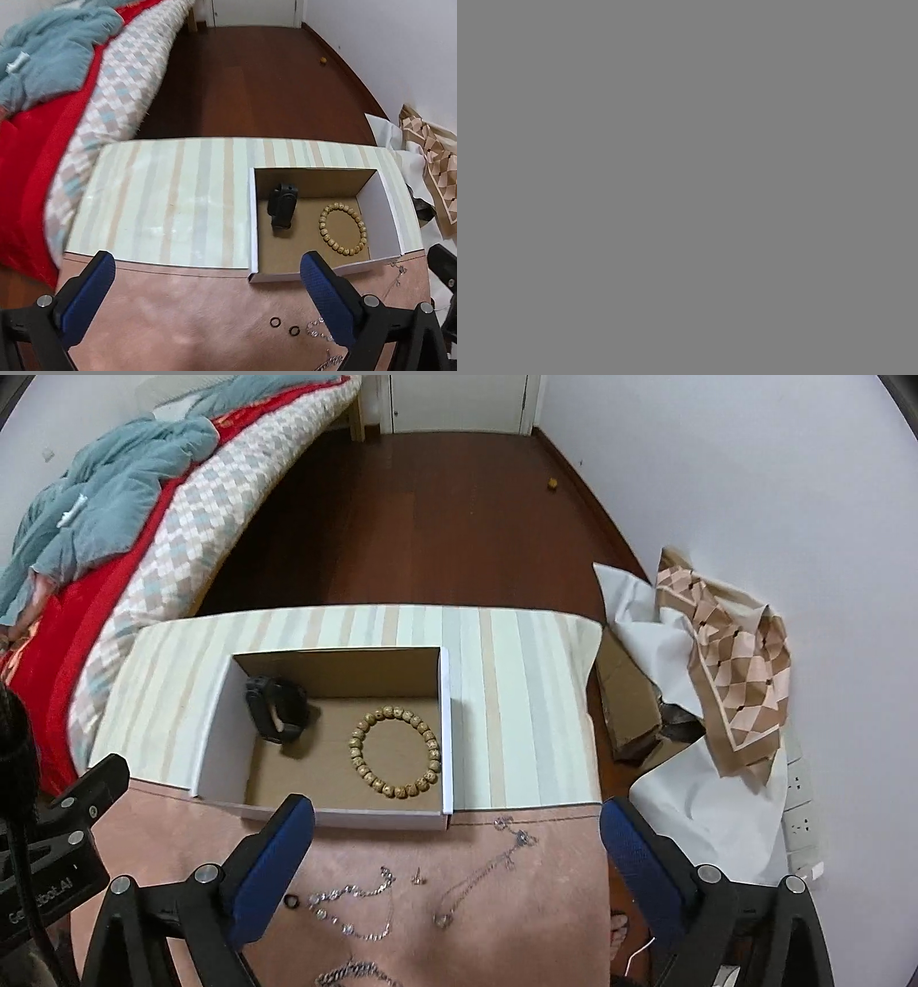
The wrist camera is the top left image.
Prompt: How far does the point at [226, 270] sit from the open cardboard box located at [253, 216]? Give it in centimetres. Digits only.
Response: 8.6

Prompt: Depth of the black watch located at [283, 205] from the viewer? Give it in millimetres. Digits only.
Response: 238

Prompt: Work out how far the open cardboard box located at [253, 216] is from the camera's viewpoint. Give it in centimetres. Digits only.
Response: 22.6

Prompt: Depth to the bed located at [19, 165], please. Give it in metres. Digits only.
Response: 0.284

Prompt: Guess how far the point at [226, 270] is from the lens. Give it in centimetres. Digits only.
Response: 26.4

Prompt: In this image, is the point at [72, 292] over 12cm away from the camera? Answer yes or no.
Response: no

